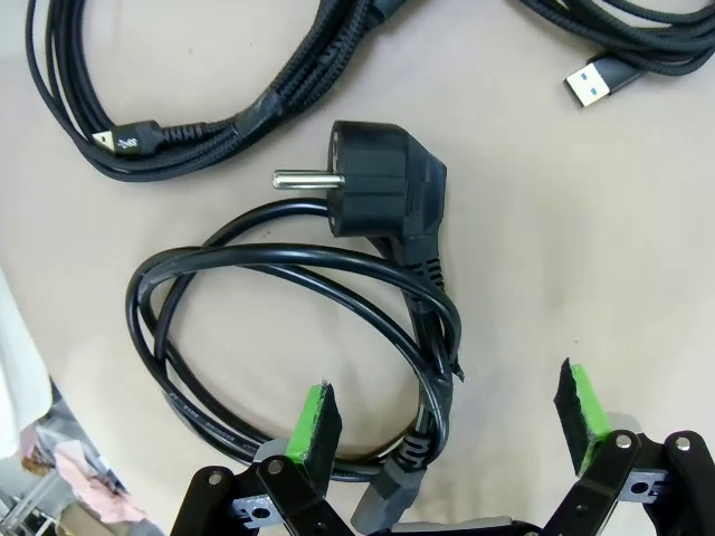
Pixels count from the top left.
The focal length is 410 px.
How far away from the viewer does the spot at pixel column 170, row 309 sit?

17.5 centimetres

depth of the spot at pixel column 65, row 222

18.1 centimetres

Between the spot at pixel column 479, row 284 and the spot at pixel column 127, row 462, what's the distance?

29.4 centimetres

